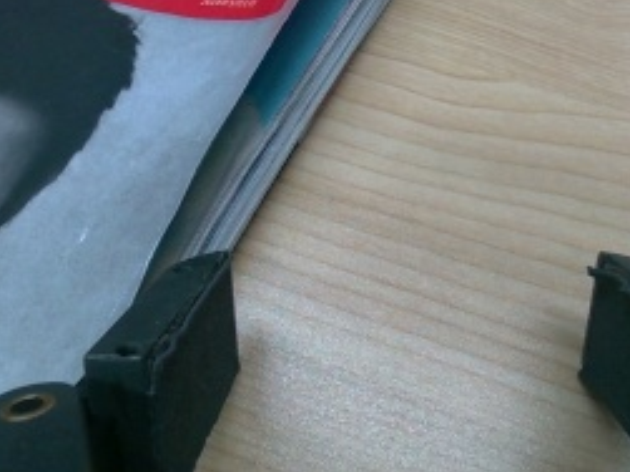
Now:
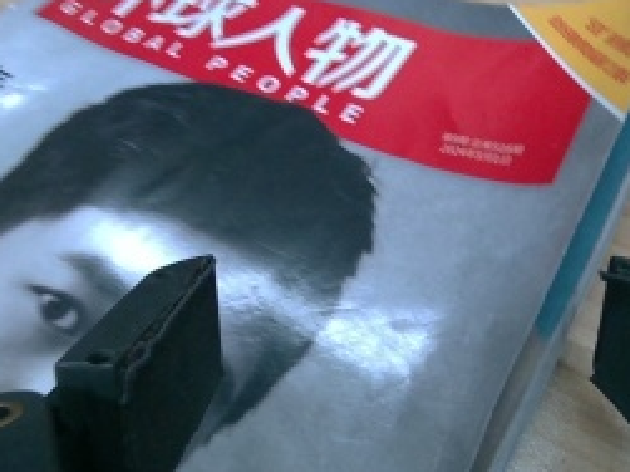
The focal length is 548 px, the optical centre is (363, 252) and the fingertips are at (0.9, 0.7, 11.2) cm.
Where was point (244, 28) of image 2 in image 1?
out of view
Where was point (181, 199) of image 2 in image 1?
out of view
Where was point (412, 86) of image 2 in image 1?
out of view
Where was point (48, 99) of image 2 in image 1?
out of view
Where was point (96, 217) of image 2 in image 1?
out of view
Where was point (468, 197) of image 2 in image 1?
[218, 35]
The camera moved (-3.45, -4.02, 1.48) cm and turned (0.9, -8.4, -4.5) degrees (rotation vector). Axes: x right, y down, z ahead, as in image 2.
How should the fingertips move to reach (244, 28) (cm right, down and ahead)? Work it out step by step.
Match in image 1: out of view, so can't triangulate
Depth by eye ≈ 18.1 cm
Right of the camera = (x - centre x) × depth / focal length = (244 - 363) × 18.1 / 548 = -3.9 cm
Down from the camera = (y - centre y) × depth / focal length = (28 - 252) × 18.1 / 548 = -7.4 cm
From the fingertips = (right, down, depth) - fingertips = (-3.9, -7.4, 18.1) - (0.9, 0.7, 11.2) = (-4.8, -8.1, 6.9) cm
Between the fingers? no
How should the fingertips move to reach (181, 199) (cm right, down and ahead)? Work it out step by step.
Match in image 1: out of view, so can't triangulate
Depth by eye ≈ 13.4 cm
Right of the camera = (x - centre x) × depth / focal length = (181 - 363) × 13.4 / 548 = -4.5 cm
Down from the camera = (y - centre y) × depth / focal length = (199 - 252) × 13.4 / 548 = -1.3 cm
From the fingertips = (right, down, depth) - fingertips = (-4.5, -1.3, 13.4) - (0.9, 0.7, 11.2) = (-5.4, -2.0, 2.2) cm
Between the fingers? no
